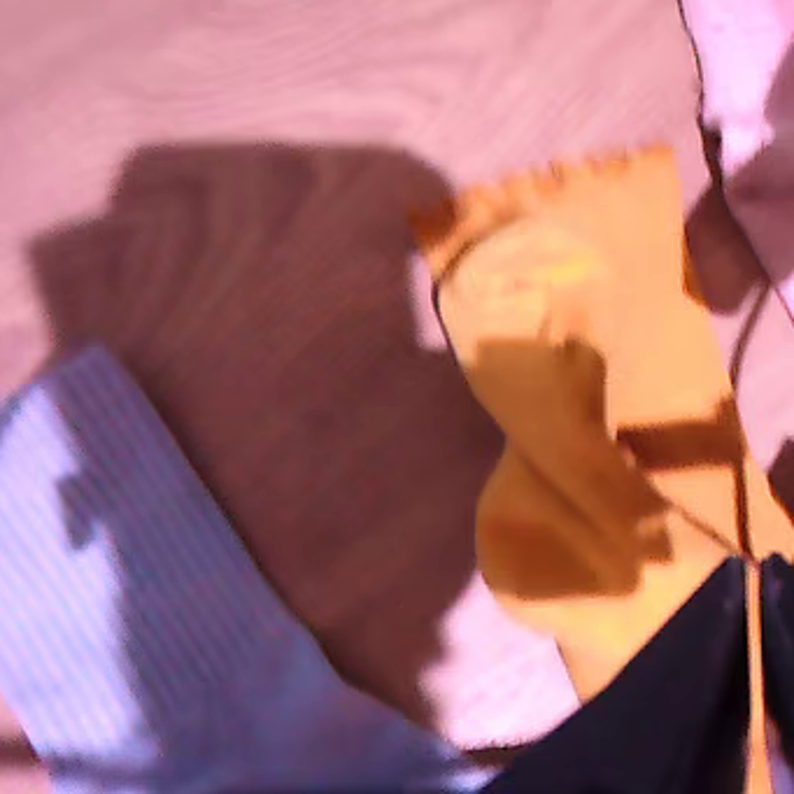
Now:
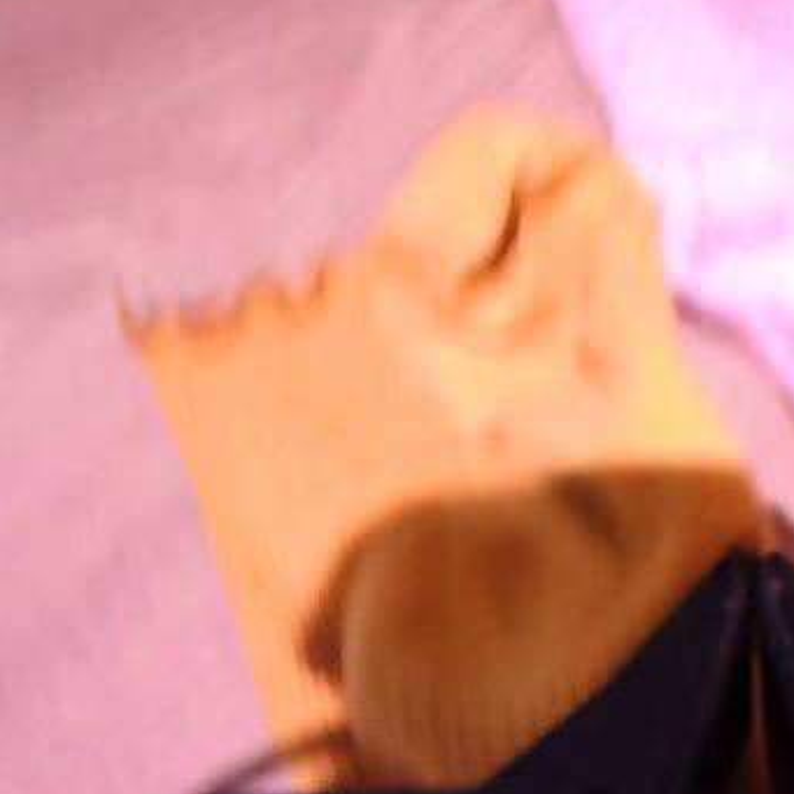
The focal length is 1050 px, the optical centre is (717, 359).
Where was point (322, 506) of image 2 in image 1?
[552, 298]
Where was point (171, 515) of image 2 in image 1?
[457, 286]
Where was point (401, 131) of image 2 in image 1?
[577, 53]
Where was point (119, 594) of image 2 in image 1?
[433, 326]
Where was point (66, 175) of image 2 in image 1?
[363, 45]
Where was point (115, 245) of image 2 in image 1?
[403, 104]
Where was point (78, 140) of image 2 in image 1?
[367, 18]
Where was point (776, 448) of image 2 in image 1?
[781, 299]
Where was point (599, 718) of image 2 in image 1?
on the gripper
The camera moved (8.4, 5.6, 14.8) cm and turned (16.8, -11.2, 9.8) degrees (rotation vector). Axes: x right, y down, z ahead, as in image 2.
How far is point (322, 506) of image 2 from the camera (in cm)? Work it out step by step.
In image 1: (552, 298)
Lens distortion: small
Without the rotation = (552, 298) rotated by (-16.8, 11.2, -9.8) degrees = (776, 621)
Parallax in x = 776 − 322 = 454 px
Pixels from centre = 776 − 717 = 59 px
Depth = (focal length × move right − pixels from centre × move ahead) / parallax = (1050 × 8.4 − 59 × 14.8) / 454 = (8820 − 873.2) / 454 = 7946.8 / 454 = 17.5 cm
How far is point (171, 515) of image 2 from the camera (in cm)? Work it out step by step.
In image 1: (457, 286)
Lens distortion: small
Without the rotation = (457, 286) rotated by (-16.8, 11.2, -9.8) degrees = (682, 623)
Parallax in x = 682 − 171 = 511 px
Pixels from centre = 682 − 717 = -35 px
Depth = (focal length × move right − pixels from centre × move ahead) / parallax = (1050 × 8.4 − (-35) × 14.8) / 511 = (8820 − (-518)) / 511 = 9338 / 511 = 18.3 cm
